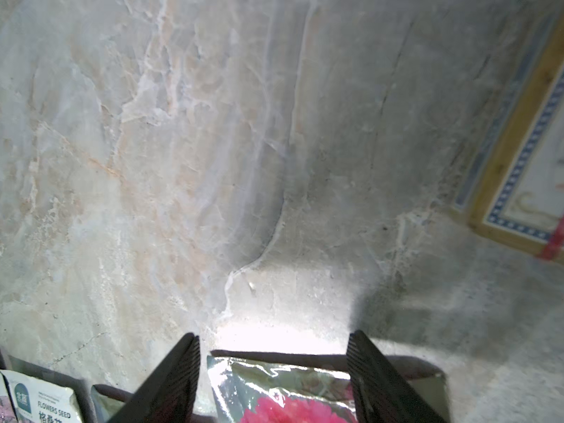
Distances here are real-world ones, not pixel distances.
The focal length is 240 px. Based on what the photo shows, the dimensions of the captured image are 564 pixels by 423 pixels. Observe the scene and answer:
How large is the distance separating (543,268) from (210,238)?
0.13 meters

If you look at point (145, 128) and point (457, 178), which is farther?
point (145, 128)

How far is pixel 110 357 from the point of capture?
6.19 inches

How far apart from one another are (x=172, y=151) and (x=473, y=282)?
0.448 feet

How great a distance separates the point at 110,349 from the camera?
0.16 m

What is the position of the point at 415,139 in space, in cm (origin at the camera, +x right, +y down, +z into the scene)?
(4.6, -2.3, 8.6)

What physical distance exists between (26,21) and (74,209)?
0.11m

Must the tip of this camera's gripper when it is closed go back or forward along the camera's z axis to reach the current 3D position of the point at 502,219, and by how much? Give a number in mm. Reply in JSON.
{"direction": "back", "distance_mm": 25}

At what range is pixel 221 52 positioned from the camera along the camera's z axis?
0.330ft

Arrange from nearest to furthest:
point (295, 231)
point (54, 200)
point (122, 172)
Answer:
1. point (295, 231)
2. point (122, 172)
3. point (54, 200)

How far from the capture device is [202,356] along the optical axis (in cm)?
13.2

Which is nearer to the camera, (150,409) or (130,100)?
(150,409)

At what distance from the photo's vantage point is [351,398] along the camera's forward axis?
0.11m

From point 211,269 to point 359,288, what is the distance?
7.1cm

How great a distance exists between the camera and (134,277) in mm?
138

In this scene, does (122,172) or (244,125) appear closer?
(244,125)

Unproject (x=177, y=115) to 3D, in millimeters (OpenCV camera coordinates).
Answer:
(-51, -44, 112)

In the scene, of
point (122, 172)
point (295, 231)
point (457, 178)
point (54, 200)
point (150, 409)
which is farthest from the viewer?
point (54, 200)

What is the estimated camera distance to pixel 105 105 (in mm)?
123

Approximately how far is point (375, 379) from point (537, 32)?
10.0 cm

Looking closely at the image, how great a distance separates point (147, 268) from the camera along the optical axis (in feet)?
0.44

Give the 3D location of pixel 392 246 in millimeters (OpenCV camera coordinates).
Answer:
(42, 12, 95)

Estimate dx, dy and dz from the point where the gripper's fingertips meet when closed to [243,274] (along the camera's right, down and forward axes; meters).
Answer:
(-0.013, -0.021, 0.021)

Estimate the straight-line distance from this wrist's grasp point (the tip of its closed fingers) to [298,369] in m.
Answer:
0.03

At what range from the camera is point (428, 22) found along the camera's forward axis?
0.262 ft

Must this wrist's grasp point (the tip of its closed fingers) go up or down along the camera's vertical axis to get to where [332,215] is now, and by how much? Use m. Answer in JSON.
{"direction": "up", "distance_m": 0.048}
